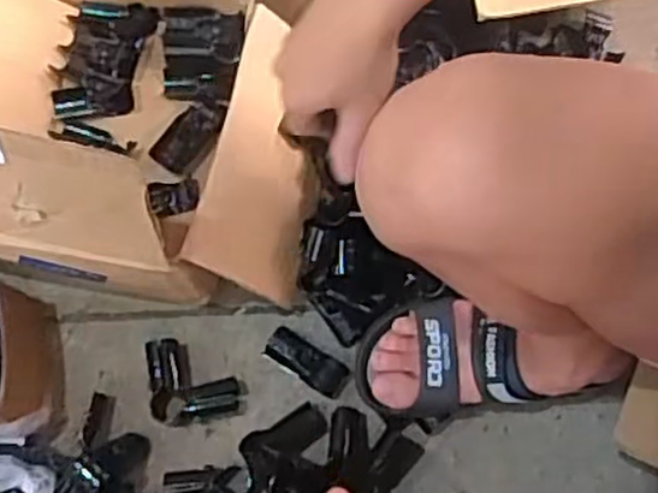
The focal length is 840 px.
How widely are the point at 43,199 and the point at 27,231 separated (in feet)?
0.172

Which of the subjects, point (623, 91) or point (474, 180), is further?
point (623, 91)

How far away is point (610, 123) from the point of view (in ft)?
1.518

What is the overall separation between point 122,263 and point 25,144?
0.139 metres

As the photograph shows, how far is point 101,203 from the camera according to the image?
673mm

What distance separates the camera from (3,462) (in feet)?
2.516

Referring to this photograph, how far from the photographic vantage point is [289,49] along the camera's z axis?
0.587 m

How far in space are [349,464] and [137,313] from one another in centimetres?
26.1

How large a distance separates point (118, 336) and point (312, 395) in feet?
0.671

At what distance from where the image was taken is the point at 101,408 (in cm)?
80.9

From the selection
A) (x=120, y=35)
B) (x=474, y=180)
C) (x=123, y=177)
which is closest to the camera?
(x=474, y=180)

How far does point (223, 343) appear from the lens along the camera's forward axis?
0.847 meters

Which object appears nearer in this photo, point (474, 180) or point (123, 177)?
point (474, 180)

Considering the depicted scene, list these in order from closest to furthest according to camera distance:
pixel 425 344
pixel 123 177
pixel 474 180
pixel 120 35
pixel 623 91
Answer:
pixel 474 180, pixel 623 91, pixel 123 177, pixel 425 344, pixel 120 35

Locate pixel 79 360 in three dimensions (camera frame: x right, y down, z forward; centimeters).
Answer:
(-24.8, 11.3, 84.8)

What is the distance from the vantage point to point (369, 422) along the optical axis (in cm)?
80.6

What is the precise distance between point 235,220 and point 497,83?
1.203 feet

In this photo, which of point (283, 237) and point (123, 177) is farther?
point (283, 237)

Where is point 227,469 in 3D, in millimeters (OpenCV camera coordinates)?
(-93, 207, 785)

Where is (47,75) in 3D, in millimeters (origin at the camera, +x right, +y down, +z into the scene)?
(-279, -170, 846)

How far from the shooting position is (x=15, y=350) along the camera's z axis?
781 millimetres

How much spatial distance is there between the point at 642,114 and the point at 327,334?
435 millimetres

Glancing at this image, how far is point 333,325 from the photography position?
0.836 metres
